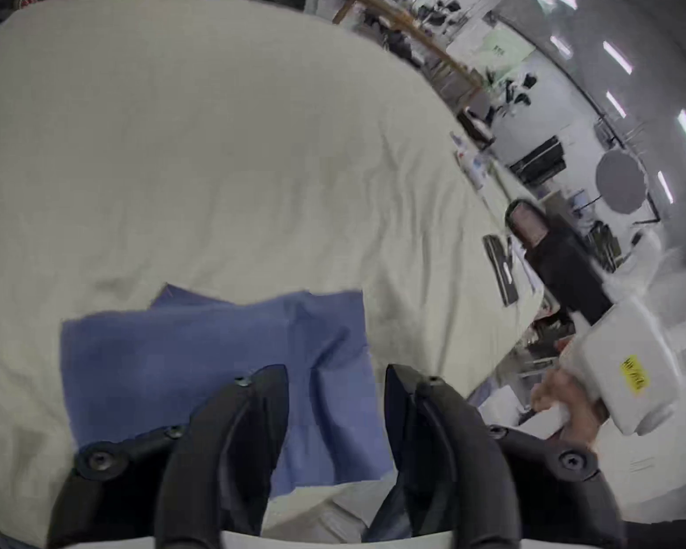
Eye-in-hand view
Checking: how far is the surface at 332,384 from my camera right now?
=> Somewhere near 20.9 centimetres.
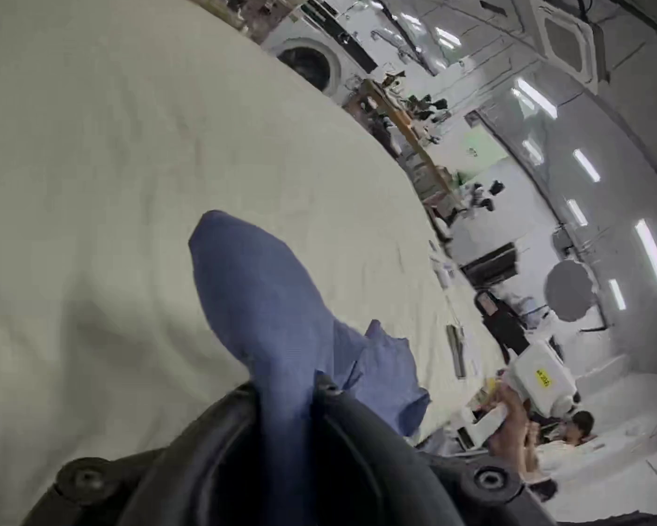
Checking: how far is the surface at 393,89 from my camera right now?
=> Somewhere near 574.7 centimetres.
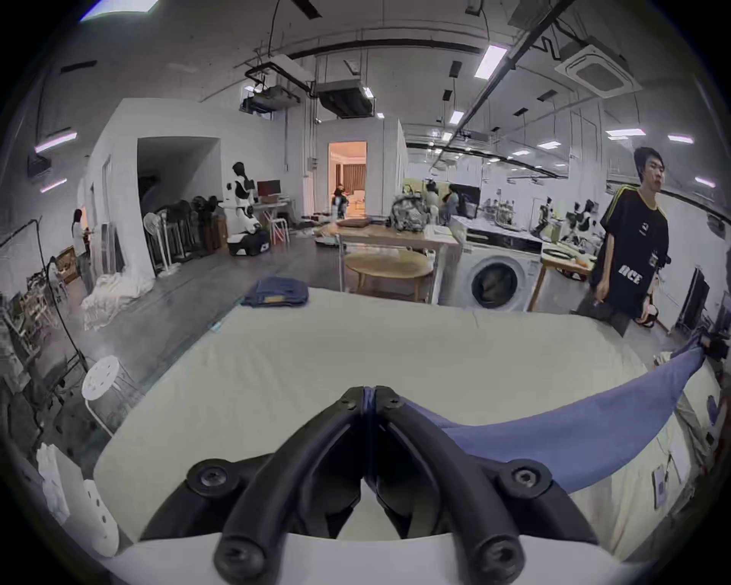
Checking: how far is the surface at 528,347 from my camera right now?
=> Somewhere near 65.0 centimetres.
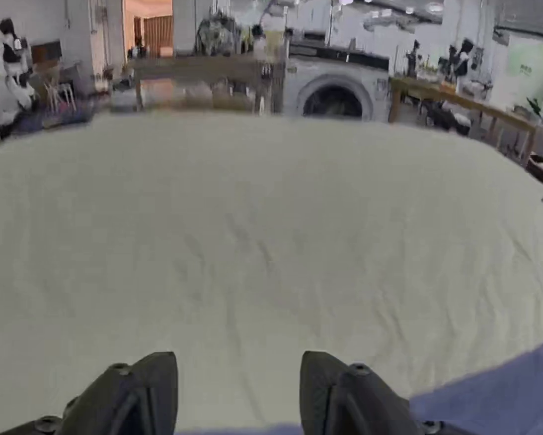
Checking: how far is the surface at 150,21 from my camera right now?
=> Somewhere near 475.0 centimetres.
